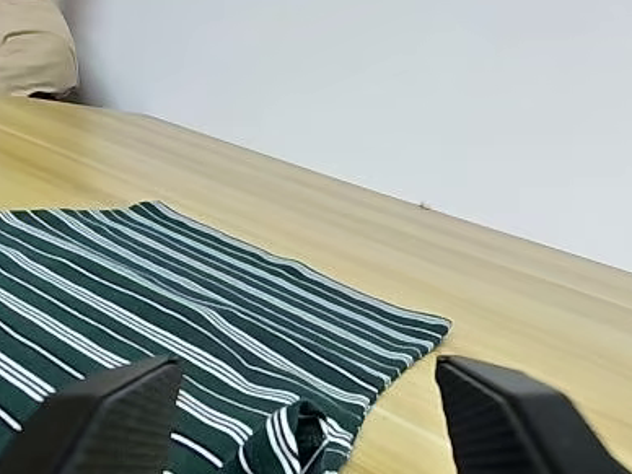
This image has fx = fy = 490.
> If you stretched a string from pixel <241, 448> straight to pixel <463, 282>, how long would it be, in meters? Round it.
0.35 meters.
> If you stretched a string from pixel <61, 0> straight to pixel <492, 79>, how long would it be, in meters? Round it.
1.00 meters.
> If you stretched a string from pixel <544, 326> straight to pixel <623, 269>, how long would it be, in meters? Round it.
0.38 meters.
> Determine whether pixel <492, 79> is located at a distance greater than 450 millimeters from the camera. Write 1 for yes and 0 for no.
1
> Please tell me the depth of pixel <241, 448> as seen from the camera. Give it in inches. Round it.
7 inches.
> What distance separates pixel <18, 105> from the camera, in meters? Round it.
0.82 meters.
